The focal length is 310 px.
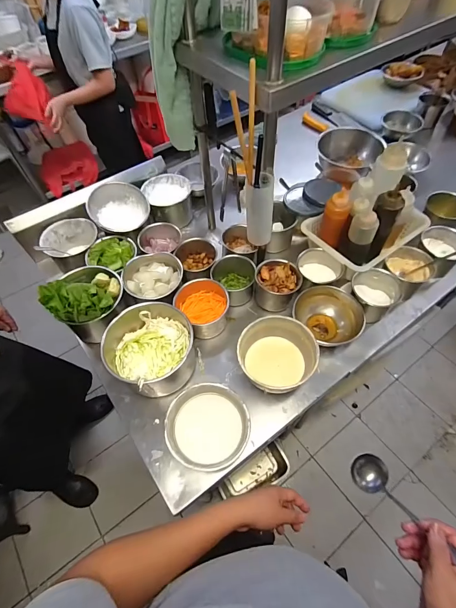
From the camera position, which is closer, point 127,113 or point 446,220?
point 446,220

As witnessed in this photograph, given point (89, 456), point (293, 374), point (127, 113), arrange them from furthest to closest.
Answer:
1. point (127, 113)
2. point (89, 456)
3. point (293, 374)

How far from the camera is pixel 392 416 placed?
59.34 inches

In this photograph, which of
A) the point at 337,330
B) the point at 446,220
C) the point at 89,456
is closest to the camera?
the point at 337,330

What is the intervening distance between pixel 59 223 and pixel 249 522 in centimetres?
89.7

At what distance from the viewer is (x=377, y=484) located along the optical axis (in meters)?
0.51

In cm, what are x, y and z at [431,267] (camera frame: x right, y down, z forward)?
(53.6, -9.4, 81.5)

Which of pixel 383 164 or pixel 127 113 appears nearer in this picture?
pixel 383 164

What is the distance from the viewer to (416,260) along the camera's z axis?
2.792ft

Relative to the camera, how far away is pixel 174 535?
0.43 metres

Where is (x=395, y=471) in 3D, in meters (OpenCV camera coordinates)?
(0.781, 0.785, 1.393)

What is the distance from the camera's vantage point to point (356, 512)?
1312 mm

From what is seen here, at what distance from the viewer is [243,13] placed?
1.674ft

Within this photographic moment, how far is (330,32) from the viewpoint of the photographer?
0.61 metres

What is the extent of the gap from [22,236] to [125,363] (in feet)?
1.71

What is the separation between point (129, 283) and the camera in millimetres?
825

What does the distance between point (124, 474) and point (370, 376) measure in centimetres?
134.3

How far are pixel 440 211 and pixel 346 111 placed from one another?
2.545 ft

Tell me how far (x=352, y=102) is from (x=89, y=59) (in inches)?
48.07

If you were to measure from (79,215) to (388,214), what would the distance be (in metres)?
0.88

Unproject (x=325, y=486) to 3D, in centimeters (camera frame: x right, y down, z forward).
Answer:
(45.3, 85.1, 138.2)

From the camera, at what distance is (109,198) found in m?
0.95

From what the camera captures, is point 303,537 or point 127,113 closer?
point 303,537
